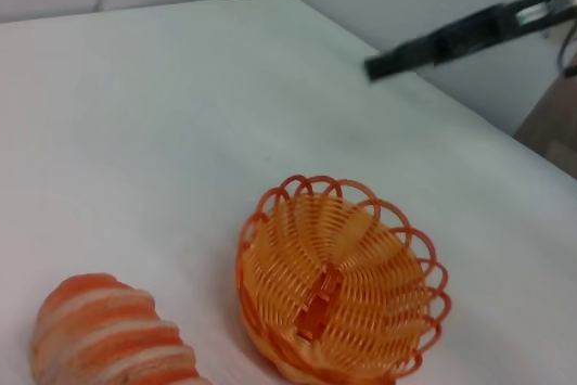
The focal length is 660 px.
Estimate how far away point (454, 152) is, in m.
0.720
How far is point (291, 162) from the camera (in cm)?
54.5
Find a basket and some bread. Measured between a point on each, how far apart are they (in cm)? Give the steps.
Basket: pixel (377, 264), depth ≈ 42.8 cm
Bread: pixel (111, 337), depth ≈ 27.0 cm
Gap across the image ≈ 13.4 cm
Depth gap = 42.8 - 27.0 = 15.8 cm
Distance = sqrt(gap across the image^2 + depth gap^2) = sqrt(13.4^2 + 15.8^2) = 20.7 cm
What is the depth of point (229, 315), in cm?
37.3
